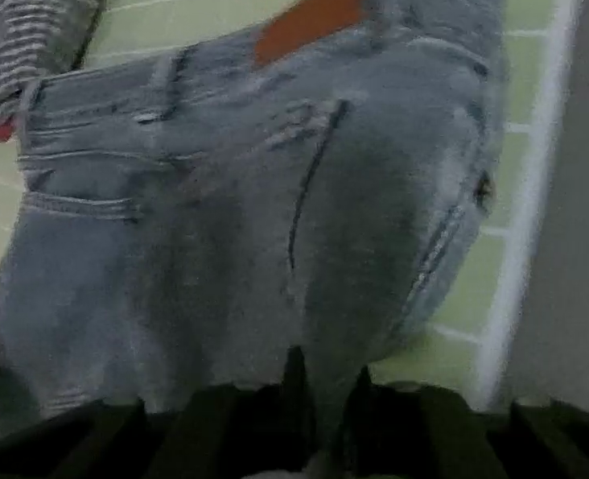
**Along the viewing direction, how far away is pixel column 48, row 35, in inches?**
Depth: 15.1 in.

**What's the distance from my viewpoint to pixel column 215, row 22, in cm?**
33.0 cm, roughly.

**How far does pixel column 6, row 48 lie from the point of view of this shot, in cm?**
It's 39.7 cm away.

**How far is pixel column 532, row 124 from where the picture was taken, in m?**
The camera is 0.202 m from pixel column 532, row 124.

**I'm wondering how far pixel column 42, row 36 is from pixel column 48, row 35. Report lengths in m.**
About 0.005 m.

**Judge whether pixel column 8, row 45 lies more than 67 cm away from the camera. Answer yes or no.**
no

